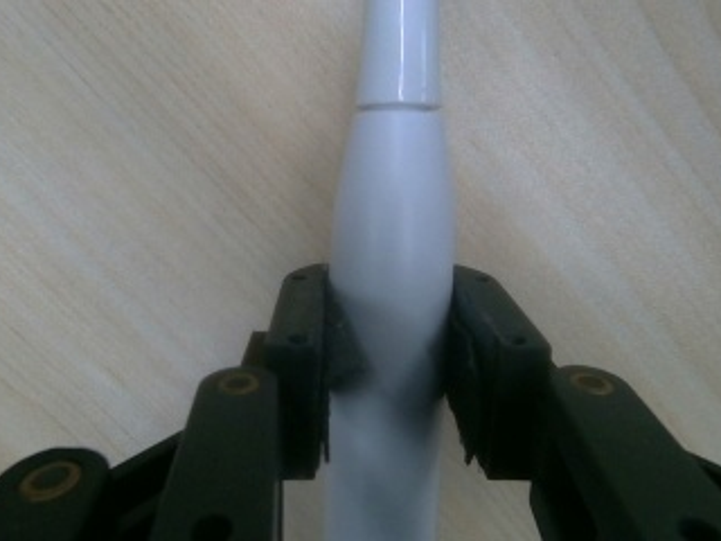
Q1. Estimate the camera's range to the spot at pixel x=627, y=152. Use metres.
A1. 0.112 m

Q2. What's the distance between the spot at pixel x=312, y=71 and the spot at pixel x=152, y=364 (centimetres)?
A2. 8.1 cm

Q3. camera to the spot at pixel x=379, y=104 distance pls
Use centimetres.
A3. 8.2 cm

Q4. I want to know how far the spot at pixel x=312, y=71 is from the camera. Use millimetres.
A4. 107 mm

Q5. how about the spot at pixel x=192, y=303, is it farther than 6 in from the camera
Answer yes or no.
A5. no

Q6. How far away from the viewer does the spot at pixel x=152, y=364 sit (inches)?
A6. 4.8 in

